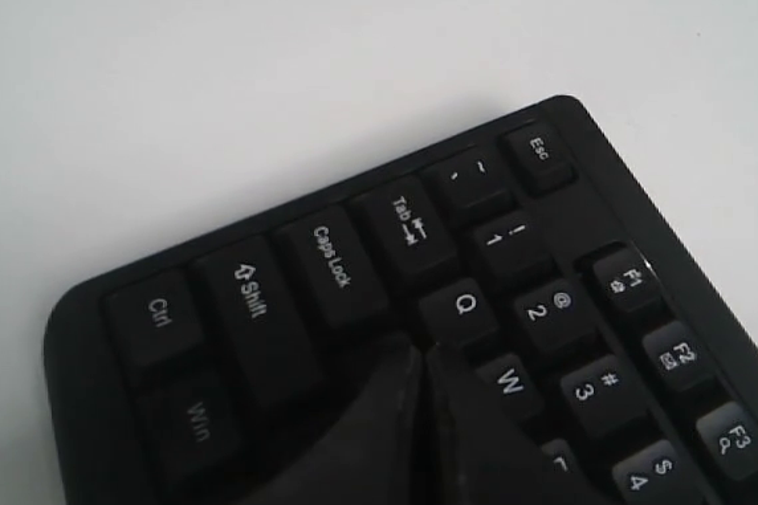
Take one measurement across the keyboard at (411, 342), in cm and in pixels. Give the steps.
Physical size ≈ 15.3 cm
Opposite edges: (45, 342), (750, 342)
Size in pixels = 750 - 45 = 705 px
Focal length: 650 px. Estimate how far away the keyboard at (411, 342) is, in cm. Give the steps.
Depth = focal length · physical size / size in pixels = 650 · 15.3 / 705 = 14.1 cm
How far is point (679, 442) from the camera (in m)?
0.135
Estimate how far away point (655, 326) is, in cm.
14.4
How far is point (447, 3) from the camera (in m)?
0.209
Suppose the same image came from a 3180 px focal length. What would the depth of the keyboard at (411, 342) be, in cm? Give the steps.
Depth = focal length · physical size / size in pixels = 3180 · 15.3 / 705 = 69.0 cm
